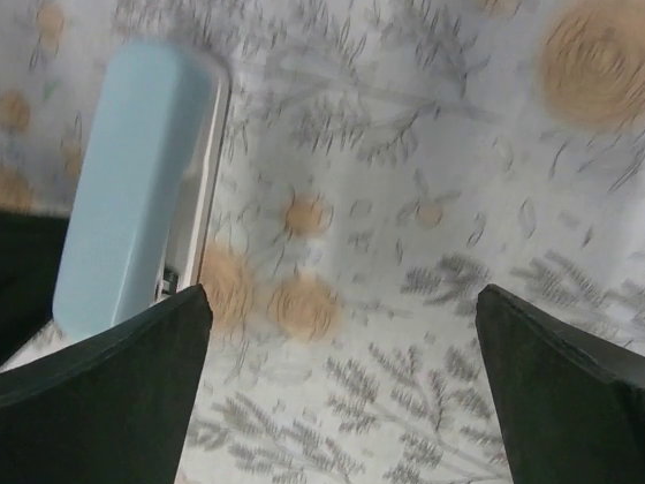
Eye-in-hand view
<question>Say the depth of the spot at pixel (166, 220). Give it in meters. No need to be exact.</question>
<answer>0.17 meters</answer>
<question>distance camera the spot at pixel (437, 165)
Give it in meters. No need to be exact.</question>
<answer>0.18 meters</answer>
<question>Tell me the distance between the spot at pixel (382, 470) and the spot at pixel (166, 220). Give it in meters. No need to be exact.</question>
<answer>0.14 meters</answer>
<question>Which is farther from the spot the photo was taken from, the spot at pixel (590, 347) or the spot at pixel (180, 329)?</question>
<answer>The spot at pixel (180, 329)</answer>
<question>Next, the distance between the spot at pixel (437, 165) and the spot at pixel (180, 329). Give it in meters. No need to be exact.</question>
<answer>0.11 meters</answer>
